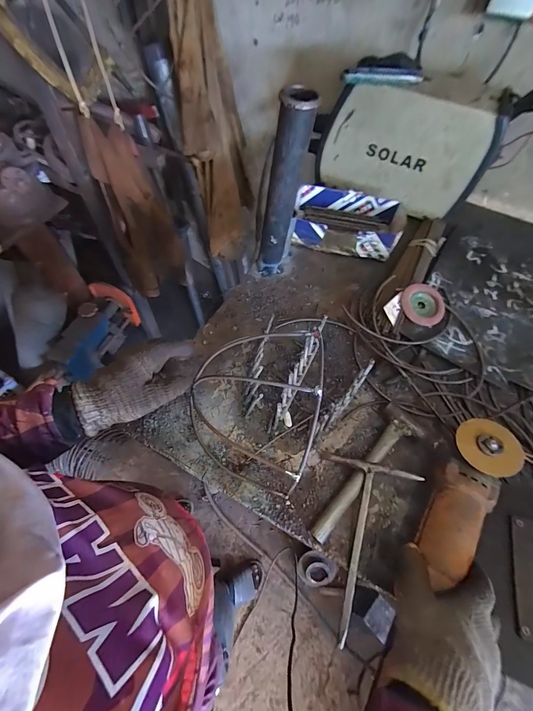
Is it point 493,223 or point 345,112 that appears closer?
point 345,112

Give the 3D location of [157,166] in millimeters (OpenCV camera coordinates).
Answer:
(-360, -613, 987)

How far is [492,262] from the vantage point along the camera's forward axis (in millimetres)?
698

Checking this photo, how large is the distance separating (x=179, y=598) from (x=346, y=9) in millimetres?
1099

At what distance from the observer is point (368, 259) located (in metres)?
0.69

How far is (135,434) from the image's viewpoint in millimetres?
440

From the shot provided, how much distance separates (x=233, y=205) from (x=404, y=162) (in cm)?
57.6

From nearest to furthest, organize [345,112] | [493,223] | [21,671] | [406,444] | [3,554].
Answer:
[21,671] < [3,554] < [406,444] < [345,112] < [493,223]

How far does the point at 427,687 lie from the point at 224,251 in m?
1.18

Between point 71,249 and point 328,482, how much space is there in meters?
1.33

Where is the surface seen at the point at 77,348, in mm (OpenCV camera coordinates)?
(-703, -22, 1082)

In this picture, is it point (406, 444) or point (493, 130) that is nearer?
point (406, 444)

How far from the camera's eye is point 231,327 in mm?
563

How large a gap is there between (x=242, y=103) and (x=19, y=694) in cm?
118.3

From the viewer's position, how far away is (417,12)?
2.127 feet

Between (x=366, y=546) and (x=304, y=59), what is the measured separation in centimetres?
104.5

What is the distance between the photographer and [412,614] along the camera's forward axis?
29.3cm

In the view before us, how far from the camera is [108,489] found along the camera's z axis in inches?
11.92

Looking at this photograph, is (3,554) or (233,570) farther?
(233,570)

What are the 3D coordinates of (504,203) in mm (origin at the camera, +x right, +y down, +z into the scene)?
(612, -391, 828)

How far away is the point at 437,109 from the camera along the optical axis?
0.60 meters

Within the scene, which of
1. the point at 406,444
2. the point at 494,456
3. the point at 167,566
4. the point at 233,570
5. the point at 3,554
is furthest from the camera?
the point at 233,570

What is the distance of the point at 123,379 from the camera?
0.36 metres
